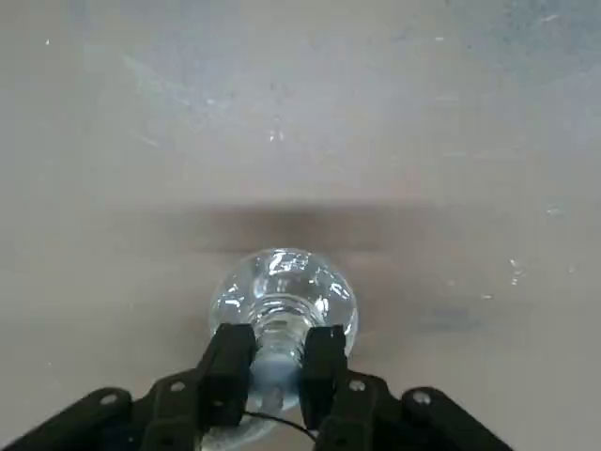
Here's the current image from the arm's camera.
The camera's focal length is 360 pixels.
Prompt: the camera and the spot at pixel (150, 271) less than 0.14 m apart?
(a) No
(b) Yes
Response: a

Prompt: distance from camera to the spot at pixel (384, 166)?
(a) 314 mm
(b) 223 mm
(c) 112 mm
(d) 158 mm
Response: b

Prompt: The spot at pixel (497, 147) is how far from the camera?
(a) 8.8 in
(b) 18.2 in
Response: a

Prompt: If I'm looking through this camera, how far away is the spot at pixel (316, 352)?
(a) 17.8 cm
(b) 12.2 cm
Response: b

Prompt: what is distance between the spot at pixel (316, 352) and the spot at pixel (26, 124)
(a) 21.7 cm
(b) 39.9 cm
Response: a

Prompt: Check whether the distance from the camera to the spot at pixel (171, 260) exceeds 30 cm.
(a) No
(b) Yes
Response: a

